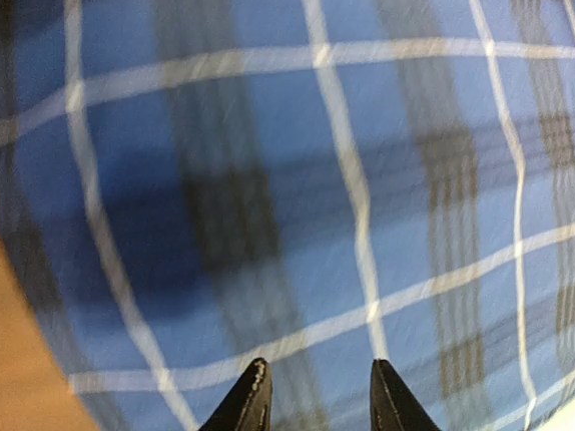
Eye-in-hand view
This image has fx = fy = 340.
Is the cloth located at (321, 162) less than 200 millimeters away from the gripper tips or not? Yes.
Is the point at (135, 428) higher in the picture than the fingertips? No.
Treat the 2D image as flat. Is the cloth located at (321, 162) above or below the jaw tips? Above.
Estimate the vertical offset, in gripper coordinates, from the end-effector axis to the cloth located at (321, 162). Up: 40 millimeters.
